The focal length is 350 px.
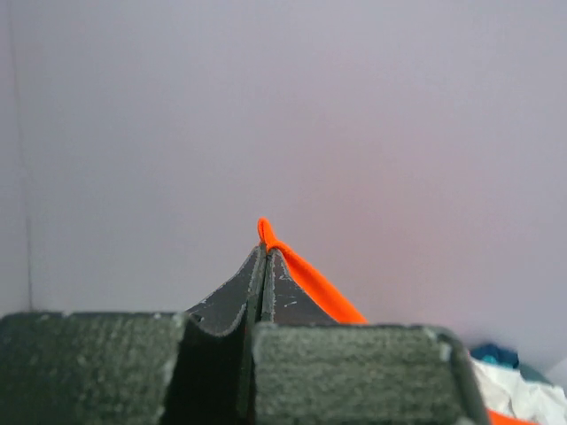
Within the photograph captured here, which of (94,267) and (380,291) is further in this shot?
(380,291)

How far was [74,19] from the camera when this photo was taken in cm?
39.9

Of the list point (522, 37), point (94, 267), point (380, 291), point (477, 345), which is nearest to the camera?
point (522, 37)

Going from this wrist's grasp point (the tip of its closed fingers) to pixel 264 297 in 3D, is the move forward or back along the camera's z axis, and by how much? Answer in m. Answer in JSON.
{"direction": "back", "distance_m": 0.057}

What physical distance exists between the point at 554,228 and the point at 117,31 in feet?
2.459

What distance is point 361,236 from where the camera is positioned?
60.1cm

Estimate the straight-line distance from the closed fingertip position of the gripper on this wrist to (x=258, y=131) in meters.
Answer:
0.363

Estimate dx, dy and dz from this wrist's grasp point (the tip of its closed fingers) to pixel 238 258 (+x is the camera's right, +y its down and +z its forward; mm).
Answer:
(-71, 60, 463)

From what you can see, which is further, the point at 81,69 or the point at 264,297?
the point at 81,69

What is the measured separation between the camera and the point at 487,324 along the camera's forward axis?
75.9cm

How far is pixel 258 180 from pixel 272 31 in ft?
0.671

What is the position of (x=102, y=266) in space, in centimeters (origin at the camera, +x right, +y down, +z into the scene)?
(-31.7, 9.1, 60.7)

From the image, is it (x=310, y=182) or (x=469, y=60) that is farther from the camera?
(x=310, y=182)

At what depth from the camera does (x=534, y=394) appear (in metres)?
0.777

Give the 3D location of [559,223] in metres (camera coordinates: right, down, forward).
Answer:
(0.488, 0.016, 0.603)

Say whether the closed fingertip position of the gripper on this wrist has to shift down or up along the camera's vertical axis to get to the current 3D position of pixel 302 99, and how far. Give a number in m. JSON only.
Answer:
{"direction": "up", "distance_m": 0.171}

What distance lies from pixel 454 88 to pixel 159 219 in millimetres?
474

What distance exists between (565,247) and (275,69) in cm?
62.2

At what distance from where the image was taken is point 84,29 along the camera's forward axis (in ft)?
1.329

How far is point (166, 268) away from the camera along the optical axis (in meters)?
0.616

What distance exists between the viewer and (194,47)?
42.1 cm

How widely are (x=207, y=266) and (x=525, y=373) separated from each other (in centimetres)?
81.3

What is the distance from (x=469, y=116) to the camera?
1.588ft

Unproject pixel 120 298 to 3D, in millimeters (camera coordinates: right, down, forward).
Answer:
(-305, 159, 652)

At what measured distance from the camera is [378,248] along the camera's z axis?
617mm

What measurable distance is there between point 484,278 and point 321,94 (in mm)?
498

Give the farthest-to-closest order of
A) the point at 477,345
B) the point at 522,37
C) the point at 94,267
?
the point at 477,345 → the point at 94,267 → the point at 522,37
